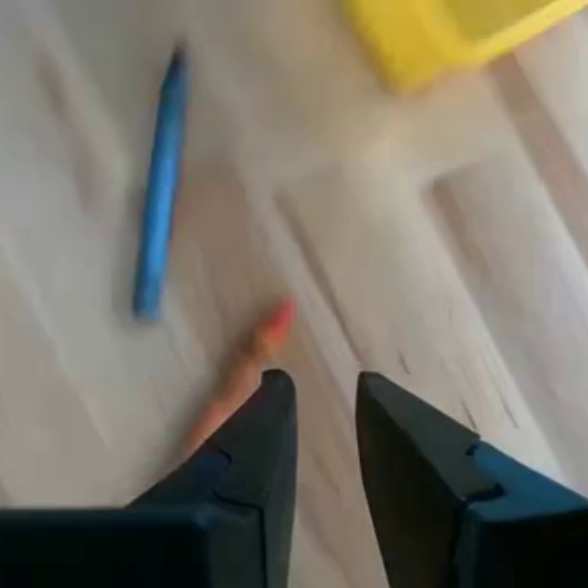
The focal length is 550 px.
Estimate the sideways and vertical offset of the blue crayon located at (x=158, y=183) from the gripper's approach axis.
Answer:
Move the gripper 0.051 m left and 0.029 m up.
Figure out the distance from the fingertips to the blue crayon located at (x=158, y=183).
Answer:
approx 0.104 m
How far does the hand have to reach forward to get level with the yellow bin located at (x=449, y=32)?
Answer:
0.054 m from the fingertips.
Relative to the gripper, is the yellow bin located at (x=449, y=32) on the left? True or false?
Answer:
false
